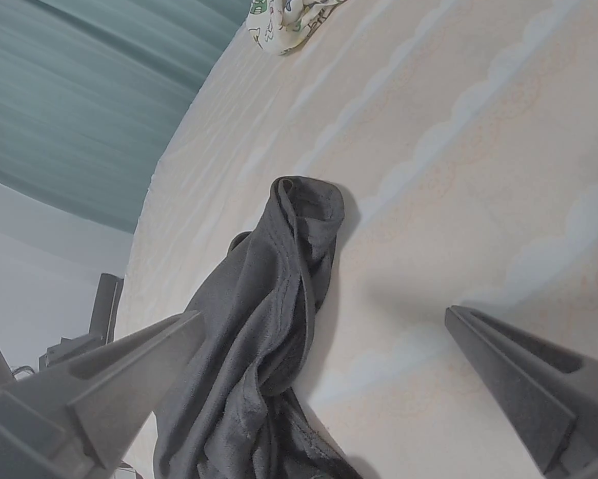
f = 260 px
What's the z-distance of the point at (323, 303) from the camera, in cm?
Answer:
Around 15.8 cm
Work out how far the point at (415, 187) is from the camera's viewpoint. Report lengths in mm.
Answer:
Around 124 mm
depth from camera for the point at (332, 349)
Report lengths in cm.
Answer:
Around 14.4 cm
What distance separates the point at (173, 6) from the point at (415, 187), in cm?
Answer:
Around 165.5 cm
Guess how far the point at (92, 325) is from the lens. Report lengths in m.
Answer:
Around 1.863 m
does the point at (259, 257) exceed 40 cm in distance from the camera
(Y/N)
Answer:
N
